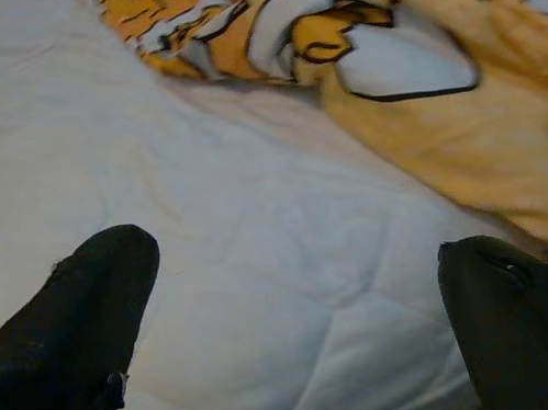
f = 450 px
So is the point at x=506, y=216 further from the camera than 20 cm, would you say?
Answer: yep
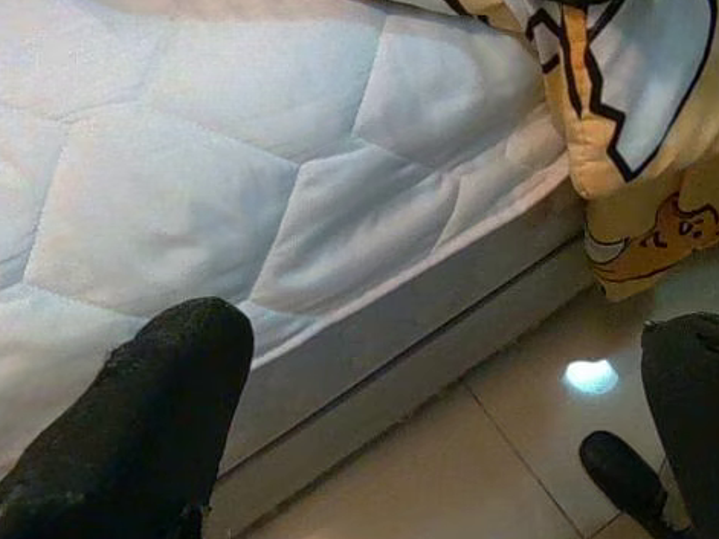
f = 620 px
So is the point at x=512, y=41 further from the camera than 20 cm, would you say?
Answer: yep
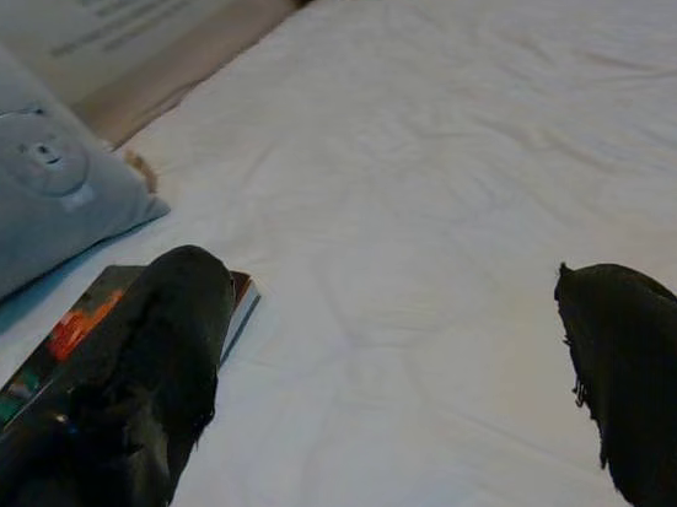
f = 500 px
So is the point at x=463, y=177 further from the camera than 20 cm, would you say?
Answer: yep
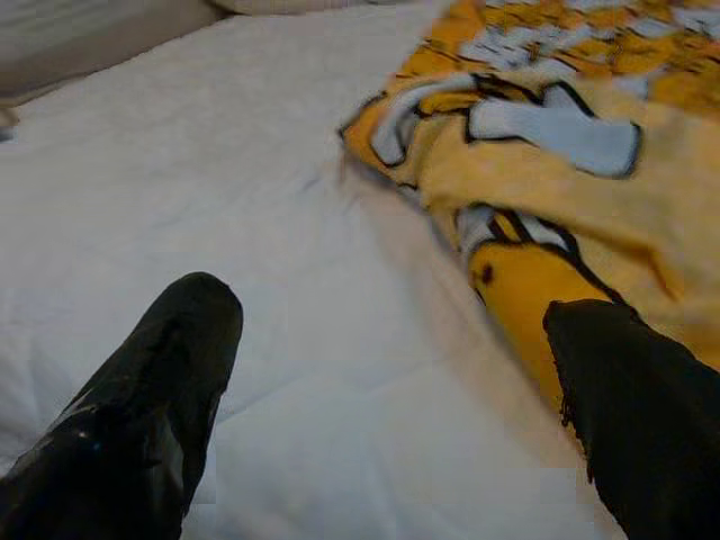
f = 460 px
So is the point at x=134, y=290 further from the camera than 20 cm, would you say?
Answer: yep
